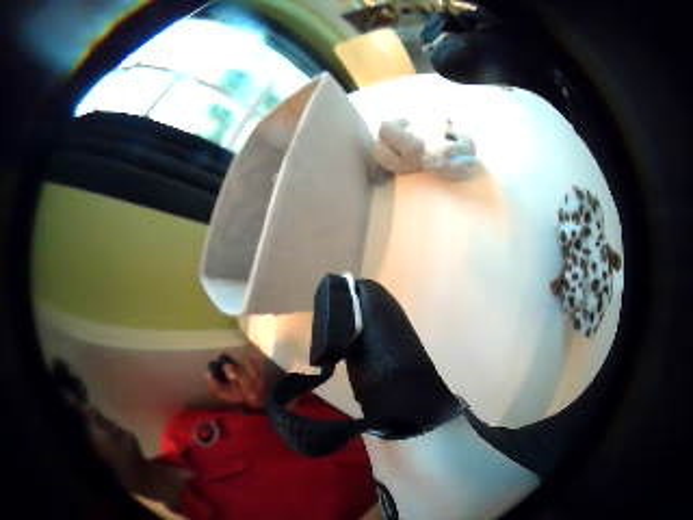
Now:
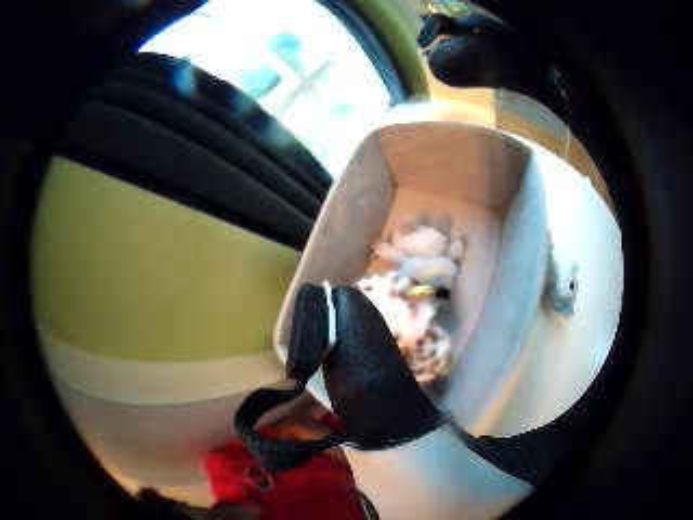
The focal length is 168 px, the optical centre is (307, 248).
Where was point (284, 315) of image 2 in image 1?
[204, 251]
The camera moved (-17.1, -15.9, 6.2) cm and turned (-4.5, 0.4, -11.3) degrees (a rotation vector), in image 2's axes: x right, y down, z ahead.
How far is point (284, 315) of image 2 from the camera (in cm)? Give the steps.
In image 1: (204, 251)
Lens distortion: too large to triangulate
Estimated depth ≈ 23.9 cm
